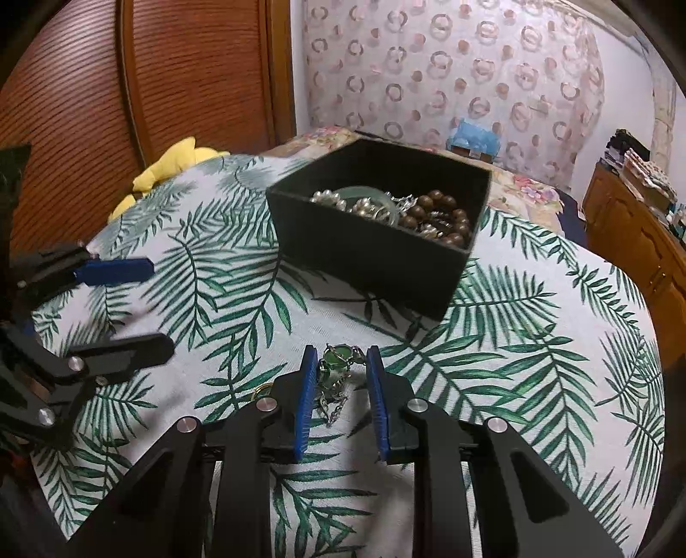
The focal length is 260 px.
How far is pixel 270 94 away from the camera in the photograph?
1.047 metres

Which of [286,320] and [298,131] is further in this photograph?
[298,131]

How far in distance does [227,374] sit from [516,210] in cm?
105.8

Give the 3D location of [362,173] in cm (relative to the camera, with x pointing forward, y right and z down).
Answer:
(23.9, 1.9, -11.2)

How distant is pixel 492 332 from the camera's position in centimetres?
14.6

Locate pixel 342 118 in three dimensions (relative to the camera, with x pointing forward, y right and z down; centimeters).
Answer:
(186.2, 0.6, -141.4)

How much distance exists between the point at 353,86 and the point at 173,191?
6.483 ft

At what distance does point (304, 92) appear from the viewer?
1.805 metres

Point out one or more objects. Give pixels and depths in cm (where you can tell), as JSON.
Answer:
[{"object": "green pendant", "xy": [339, 363], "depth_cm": 11.9}, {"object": "brown bead bracelet", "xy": [442, 210]}]

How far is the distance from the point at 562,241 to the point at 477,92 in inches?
72.29

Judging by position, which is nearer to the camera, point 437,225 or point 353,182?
point 437,225

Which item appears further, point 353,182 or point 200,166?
point 200,166

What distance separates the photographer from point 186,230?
23.3 centimetres

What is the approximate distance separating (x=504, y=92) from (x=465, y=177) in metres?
1.885

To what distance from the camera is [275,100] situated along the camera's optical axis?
3.591 ft

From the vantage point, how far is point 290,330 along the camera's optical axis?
6.09 inches

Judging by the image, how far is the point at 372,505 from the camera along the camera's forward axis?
89mm

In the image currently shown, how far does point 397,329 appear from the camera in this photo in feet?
0.501
